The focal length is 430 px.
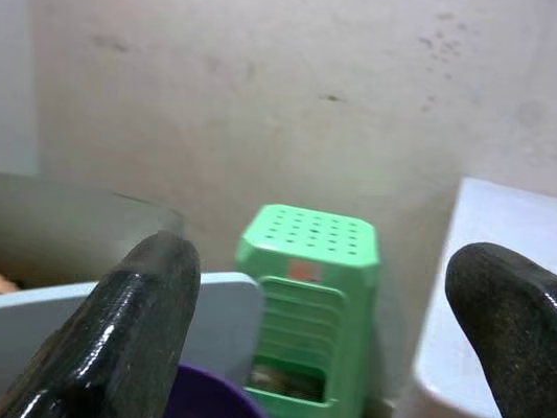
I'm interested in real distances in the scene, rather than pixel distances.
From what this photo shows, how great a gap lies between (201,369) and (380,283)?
662 millimetres

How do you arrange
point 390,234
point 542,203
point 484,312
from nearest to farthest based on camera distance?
point 484,312, point 542,203, point 390,234

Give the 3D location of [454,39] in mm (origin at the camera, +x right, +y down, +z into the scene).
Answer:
(361, -348, 865)

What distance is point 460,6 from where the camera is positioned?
85.2 cm

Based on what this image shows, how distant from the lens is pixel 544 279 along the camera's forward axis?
7.2 cm

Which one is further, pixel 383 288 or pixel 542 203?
pixel 383 288

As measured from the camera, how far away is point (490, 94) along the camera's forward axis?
2.825 feet

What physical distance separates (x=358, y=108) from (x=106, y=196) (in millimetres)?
588

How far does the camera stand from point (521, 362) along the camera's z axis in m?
0.071

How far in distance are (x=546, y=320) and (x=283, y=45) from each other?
1.005m

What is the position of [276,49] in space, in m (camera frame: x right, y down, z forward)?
(-0.004, -0.370, 0.999)

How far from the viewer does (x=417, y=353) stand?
273 mm

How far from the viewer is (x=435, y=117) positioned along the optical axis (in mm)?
902

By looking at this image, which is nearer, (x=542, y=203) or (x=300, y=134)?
(x=542, y=203)

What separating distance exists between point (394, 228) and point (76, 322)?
97.1cm

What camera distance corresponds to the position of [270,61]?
1.013 m

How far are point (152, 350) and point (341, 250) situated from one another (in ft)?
2.440

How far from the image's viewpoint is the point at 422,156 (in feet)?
3.036

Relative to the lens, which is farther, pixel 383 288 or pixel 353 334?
pixel 383 288

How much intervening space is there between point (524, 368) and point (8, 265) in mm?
985

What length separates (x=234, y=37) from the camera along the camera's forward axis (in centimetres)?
103.5

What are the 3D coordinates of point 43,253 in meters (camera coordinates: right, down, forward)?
(-0.462, 0.088, 0.848)

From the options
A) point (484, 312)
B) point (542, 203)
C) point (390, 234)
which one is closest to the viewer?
point (484, 312)
